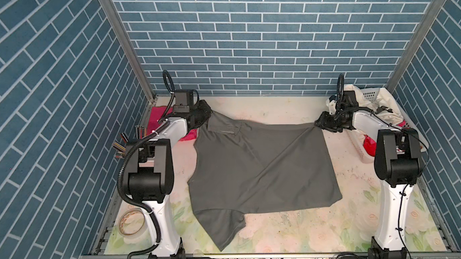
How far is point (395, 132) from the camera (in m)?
0.641
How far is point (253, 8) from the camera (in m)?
0.922
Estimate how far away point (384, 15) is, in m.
0.954
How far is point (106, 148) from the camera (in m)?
0.905
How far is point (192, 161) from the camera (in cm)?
100.1
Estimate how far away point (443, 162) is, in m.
0.896
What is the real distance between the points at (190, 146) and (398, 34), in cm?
98.5
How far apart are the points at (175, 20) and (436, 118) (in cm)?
106.7
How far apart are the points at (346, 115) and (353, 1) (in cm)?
43.4
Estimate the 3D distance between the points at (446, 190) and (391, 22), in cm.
66.2
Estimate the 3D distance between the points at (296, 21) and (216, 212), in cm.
77.7
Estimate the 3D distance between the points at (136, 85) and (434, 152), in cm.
128.4
